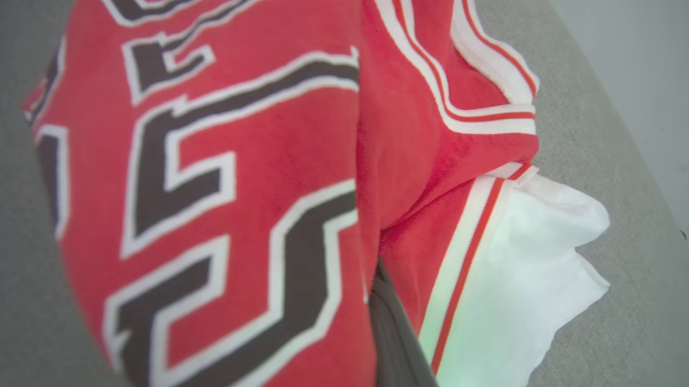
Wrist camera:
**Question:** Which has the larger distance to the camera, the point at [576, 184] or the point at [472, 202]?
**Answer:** the point at [576, 184]

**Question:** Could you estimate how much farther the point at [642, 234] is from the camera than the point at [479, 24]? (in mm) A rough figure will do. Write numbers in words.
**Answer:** forty-three millimetres

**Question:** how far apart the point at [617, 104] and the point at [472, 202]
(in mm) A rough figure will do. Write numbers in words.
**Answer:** two hundred thirty-seven millimetres

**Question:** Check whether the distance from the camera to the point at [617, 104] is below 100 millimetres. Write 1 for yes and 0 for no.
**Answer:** 0

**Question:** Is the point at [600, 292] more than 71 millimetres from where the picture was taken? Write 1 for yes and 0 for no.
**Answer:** 1

